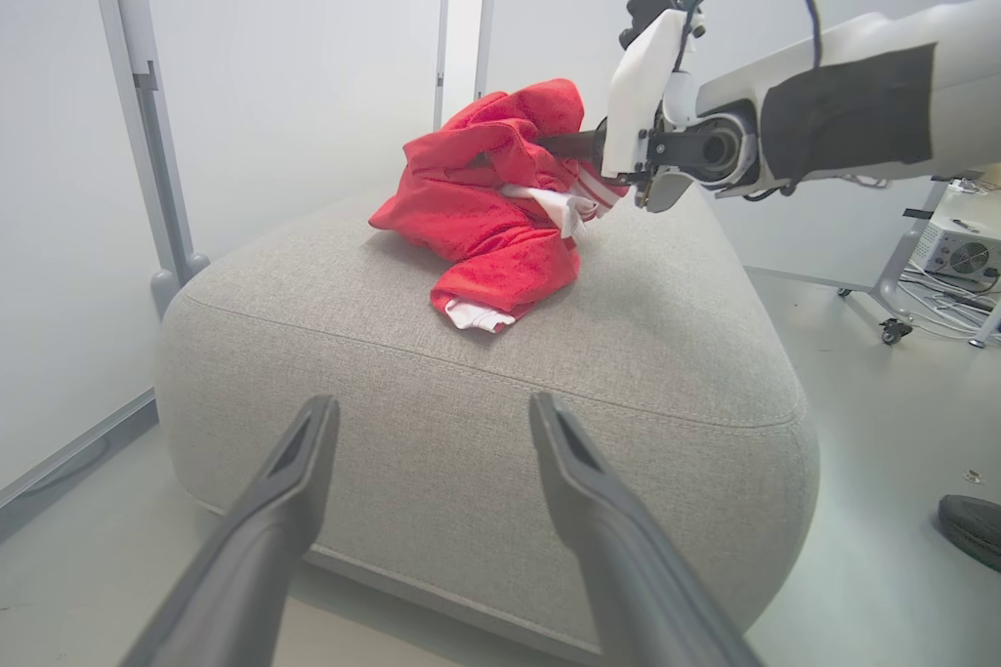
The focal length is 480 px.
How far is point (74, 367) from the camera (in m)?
0.592
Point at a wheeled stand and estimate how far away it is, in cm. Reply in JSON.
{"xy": [894, 283], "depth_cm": 121.1}
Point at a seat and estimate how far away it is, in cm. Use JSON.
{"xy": [647, 333], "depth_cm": 34.6}
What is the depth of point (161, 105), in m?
0.622
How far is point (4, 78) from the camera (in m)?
0.443
